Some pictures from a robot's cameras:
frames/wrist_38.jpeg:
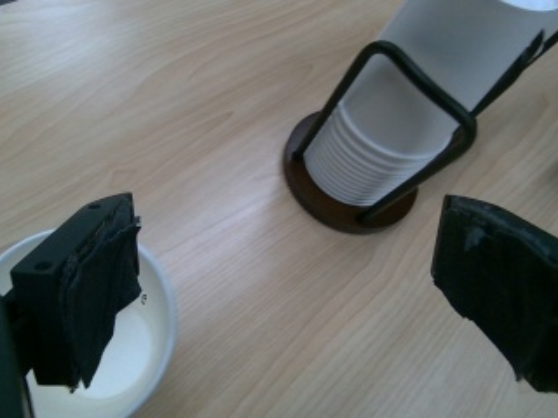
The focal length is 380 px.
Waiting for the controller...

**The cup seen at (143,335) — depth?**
21.5 cm

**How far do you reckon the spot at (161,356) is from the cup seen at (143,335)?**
1.7 cm

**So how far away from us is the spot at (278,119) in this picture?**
31.2 cm

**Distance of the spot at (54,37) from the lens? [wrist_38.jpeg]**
29.0 cm

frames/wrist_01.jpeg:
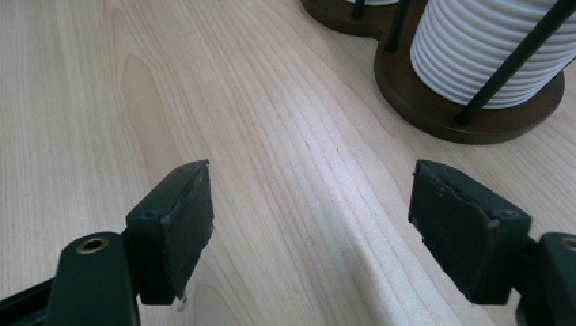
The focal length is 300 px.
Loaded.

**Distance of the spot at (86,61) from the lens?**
21.6 cm

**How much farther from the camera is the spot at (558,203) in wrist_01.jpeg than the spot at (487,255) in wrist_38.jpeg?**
6.7 cm

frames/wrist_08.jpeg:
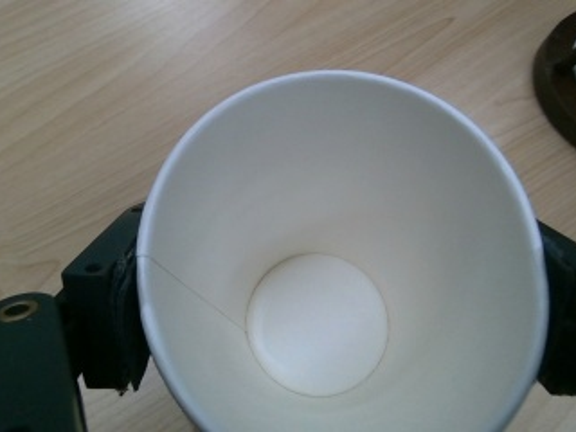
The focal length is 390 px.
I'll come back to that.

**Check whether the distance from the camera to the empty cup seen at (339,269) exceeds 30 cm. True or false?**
false

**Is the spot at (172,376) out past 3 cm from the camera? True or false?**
true

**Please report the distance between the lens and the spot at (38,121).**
19.3 cm

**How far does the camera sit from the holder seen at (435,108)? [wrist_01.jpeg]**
16.7 cm

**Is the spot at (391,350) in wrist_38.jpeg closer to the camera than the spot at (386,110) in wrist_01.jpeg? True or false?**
false

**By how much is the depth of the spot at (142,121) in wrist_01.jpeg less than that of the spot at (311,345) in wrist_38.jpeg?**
5.1 cm

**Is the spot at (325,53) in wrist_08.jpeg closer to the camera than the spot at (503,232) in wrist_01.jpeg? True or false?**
false

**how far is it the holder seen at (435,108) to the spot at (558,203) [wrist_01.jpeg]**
7.7 cm

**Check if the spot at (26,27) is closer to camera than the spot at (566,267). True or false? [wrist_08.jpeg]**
false

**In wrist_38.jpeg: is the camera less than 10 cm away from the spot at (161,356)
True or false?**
false

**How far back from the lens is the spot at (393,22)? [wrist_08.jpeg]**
22.8 cm

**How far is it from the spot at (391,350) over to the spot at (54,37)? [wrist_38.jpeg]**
34.6 cm

